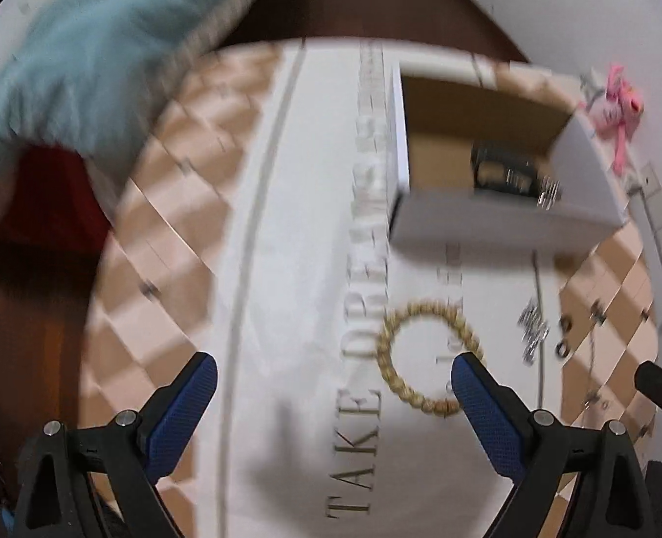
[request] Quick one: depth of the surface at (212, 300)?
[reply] Around 202 millimeters
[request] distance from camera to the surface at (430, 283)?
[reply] Around 200 millimeters
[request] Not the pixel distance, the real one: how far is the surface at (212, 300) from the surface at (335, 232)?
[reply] Around 102 millimeters
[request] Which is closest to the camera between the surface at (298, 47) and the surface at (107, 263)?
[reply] The surface at (107, 263)
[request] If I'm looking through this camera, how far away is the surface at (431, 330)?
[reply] Around 189 millimeters
